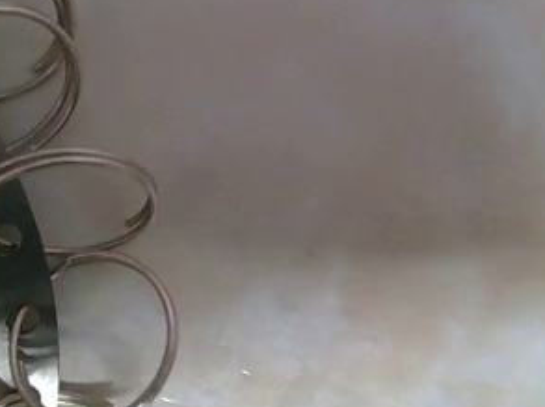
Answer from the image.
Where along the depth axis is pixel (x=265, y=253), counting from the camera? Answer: 0.108 m
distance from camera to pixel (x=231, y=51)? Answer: 0.100 m
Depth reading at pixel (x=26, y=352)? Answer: 0.104 m
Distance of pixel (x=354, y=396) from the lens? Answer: 0.117 m
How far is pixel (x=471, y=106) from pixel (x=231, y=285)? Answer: 0.044 m
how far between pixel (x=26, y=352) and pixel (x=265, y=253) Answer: 0.036 m
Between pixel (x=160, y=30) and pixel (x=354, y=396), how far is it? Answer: 0.063 m
